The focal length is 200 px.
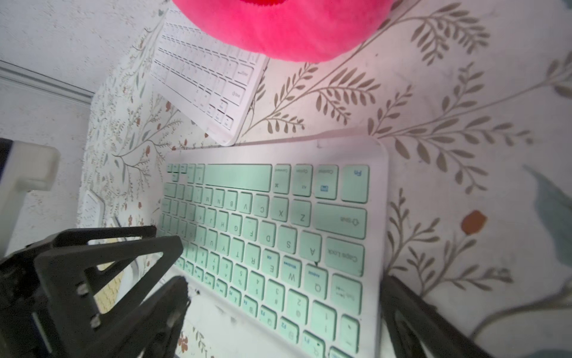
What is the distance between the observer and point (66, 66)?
0.51m

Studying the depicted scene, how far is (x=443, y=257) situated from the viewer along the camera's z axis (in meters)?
0.09

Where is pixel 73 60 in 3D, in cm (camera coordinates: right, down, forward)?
(-52.1, -26.6, 49.3)

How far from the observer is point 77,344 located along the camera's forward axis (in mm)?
113

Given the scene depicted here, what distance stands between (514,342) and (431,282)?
0.03 m

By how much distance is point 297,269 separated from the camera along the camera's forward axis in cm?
12.4

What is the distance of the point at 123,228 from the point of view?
21.3 centimetres

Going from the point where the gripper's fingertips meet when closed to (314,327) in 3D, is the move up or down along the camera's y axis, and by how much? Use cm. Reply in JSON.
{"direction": "down", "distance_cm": 3.0}

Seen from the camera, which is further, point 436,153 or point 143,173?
point 143,173

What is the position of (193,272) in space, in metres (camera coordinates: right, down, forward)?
(-0.087, 0.087, 0.192)

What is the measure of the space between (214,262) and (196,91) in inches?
6.80

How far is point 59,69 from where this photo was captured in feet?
1.71

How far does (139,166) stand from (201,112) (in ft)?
0.56

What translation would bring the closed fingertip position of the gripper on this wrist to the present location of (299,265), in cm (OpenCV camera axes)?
(0.9, 0.1, 2.9)

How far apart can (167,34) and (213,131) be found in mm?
207

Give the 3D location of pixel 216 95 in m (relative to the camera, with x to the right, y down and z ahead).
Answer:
(-0.068, -0.076, 0.202)

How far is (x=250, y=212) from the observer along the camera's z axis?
15.4 cm

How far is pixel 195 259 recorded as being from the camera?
0.19 meters

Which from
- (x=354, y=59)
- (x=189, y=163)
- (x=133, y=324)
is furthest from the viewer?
(x=189, y=163)

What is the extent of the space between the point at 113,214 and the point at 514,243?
1.595ft

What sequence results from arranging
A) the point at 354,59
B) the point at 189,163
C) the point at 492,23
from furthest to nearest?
the point at 189,163 > the point at 354,59 > the point at 492,23

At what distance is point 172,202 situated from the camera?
23.1 centimetres

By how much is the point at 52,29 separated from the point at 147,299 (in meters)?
0.64

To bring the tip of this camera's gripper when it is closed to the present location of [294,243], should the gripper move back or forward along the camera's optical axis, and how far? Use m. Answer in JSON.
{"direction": "forward", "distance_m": 0.032}

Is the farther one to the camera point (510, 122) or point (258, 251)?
point (258, 251)

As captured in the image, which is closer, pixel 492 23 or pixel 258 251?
pixel 492 23

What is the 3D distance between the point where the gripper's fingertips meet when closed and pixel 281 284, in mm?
38
